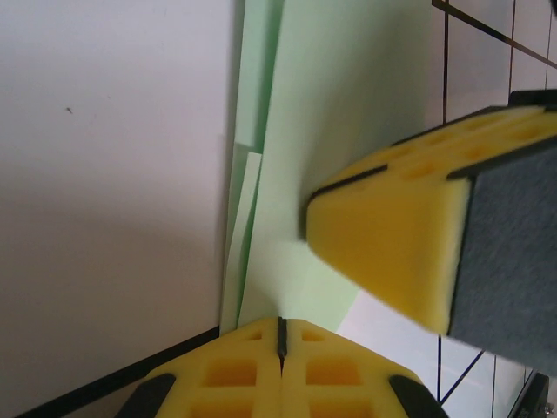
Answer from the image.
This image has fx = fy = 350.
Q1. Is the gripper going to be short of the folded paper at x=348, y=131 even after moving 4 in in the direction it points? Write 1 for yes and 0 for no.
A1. 0

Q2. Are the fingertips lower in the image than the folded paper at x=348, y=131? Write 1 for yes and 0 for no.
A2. 1

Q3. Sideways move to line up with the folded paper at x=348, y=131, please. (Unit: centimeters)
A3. right by 2.1 cm

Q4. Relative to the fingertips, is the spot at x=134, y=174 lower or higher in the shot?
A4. higher

